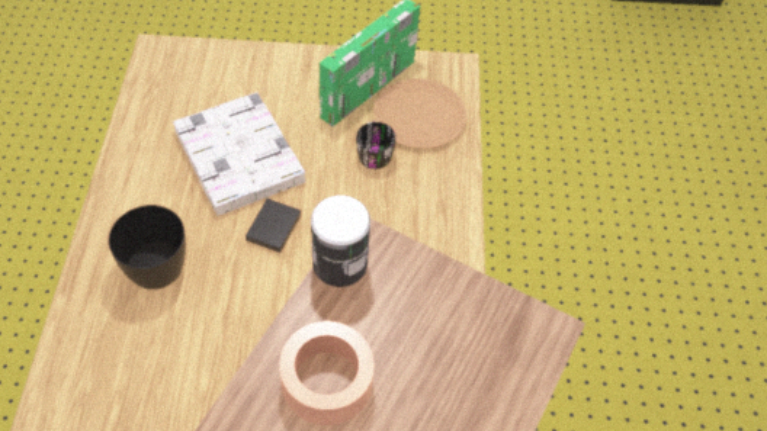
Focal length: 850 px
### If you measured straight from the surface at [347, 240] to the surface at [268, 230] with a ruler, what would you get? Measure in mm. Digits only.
163

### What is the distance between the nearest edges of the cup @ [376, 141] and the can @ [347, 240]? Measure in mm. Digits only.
128

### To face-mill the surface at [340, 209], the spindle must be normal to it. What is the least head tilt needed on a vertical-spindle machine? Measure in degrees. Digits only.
0

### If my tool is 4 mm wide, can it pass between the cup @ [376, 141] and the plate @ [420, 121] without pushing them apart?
Yes.

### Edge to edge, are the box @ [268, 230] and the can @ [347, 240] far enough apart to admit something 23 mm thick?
Yes.

